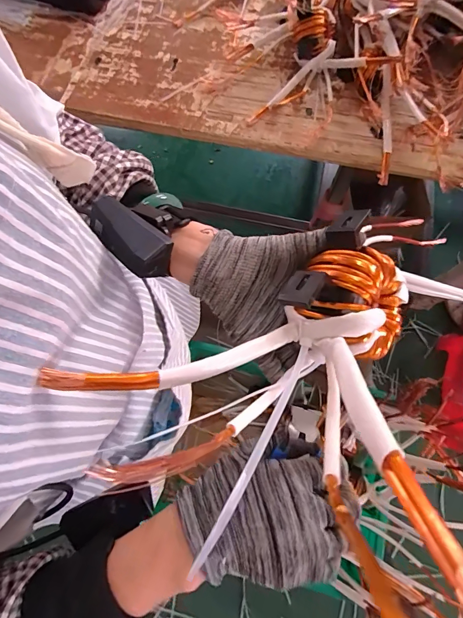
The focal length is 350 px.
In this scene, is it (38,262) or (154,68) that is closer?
(38,262)

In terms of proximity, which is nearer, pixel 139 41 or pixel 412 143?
pixel 412 143

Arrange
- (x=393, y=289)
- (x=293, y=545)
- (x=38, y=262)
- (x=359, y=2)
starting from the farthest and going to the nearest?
(x=359, y=2), (x=393, y=289), (x=293, y=545), (x=38, y=262)

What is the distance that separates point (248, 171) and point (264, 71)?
83.8cm

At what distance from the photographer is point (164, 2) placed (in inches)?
29.05

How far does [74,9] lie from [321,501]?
98.9 centimetres

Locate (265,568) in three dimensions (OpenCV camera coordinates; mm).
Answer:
(22, 168, 243)

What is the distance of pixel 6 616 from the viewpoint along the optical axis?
23.5cm

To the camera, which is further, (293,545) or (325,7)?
(325,7)

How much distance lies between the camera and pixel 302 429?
0.268 meters

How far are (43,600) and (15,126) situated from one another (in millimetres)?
305

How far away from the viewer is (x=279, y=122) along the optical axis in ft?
2.076

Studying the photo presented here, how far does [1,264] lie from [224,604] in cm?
127.2

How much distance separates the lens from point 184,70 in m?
0.670

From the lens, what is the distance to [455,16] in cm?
53.9

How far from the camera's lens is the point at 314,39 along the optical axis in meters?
0.597

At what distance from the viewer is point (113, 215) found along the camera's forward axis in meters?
0.257

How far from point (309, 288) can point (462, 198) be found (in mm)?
1509

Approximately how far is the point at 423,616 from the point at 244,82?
1.058m

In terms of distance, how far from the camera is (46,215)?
174 mm

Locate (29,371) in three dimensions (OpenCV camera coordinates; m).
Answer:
(-0.098, 0.029, 0.173)

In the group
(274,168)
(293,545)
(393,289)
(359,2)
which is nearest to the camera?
(293,545)

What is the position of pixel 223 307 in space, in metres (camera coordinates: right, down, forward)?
(-0.006, -0.002, 0.284)
